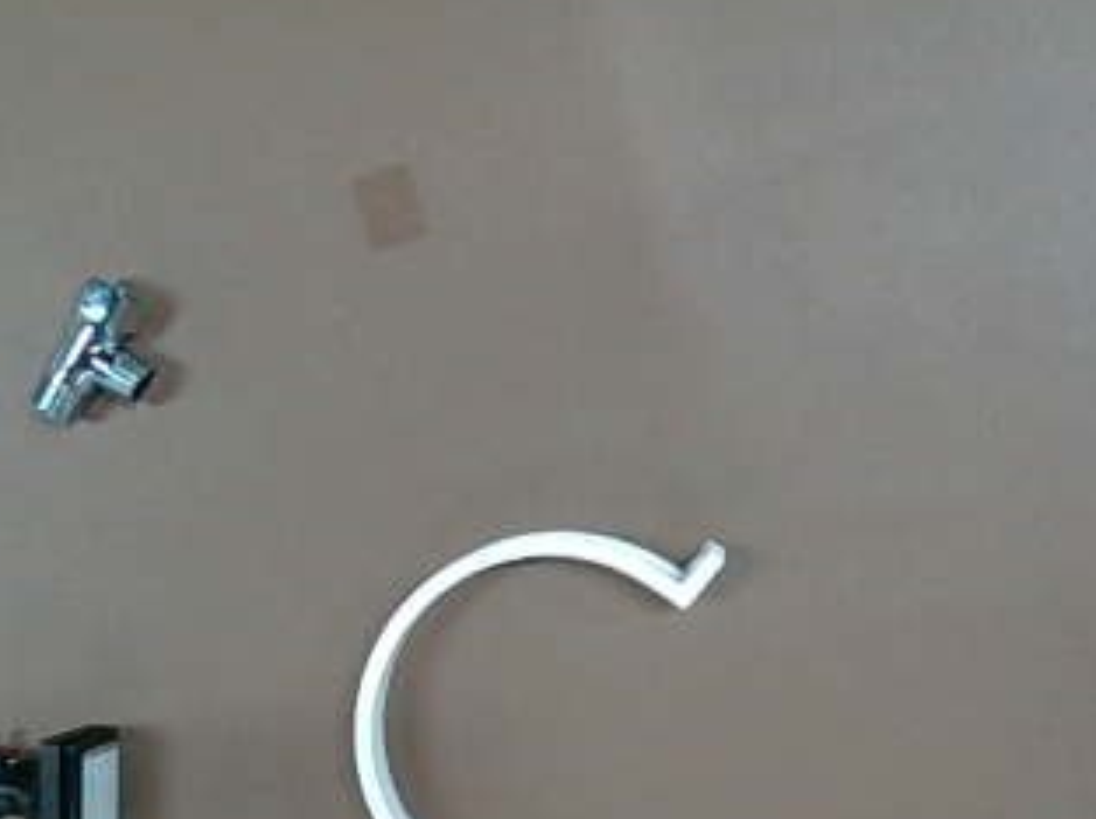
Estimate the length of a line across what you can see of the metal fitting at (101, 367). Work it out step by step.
True size ≈ 5.4 cm
Endpoints: (79, 417), (134, 296)
Size in pixels = √((134 - 79)² + (417 - 296)²) = 133 px
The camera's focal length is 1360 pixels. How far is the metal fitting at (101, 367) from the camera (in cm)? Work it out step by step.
Depth = focal length · true size / size in pixels = 1360 · 5.4 / 133 = 55.2 cm
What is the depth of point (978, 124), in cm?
53.9
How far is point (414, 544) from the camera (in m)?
0.55
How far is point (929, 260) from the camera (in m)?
0.54
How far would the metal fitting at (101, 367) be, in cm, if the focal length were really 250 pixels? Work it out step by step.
Depth = focal length · true size / size in pixels = 250 · 5.4 / 133 = 10.2 cm
